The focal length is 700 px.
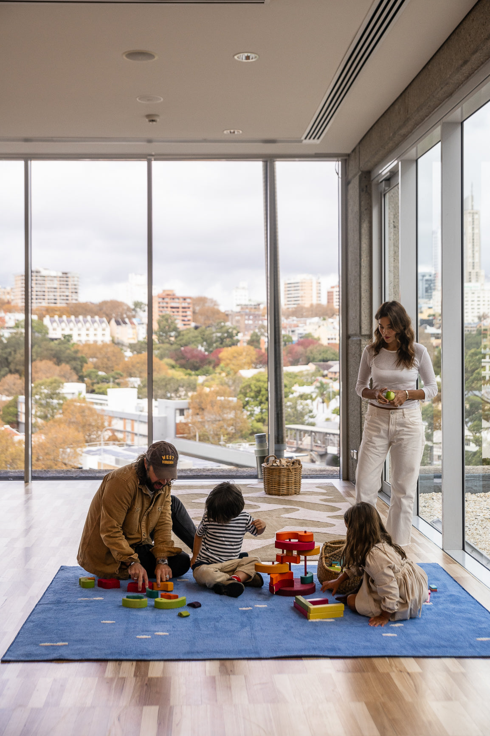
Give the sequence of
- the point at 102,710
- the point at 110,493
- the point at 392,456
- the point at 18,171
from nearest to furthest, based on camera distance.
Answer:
the point at 102,710 → the point at 110,493 → the point at 392,456 → the point at 18,171

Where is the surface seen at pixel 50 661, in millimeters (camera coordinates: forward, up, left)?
(2668, -1122, 746)

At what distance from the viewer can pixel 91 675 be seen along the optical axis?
255 cm

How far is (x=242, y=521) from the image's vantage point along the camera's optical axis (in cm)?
353

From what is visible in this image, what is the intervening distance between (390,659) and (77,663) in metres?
1.19

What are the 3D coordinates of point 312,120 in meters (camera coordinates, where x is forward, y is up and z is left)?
(5.27, 1.87, -0.51)

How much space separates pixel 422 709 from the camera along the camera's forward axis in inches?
91.0

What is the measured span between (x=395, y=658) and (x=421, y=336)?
268cm

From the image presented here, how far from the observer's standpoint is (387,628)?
2.96 m

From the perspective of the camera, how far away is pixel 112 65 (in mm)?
4109

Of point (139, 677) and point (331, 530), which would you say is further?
point (331, 530)

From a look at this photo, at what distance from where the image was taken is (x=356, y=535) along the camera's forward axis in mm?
3059

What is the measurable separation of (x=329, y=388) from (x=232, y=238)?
1698 millimetres

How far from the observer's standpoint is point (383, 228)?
6031 millimetres

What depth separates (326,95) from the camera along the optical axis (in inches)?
184

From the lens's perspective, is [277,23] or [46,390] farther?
[46,390]

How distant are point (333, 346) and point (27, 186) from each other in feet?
10.5

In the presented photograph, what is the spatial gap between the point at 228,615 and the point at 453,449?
171 centimetres

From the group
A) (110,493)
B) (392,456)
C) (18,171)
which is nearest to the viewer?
(110,493)

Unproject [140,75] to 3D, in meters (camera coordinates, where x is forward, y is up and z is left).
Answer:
(4.30, 1.80, 0.65)

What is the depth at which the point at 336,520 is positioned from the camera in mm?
4953

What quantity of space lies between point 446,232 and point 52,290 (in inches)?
152
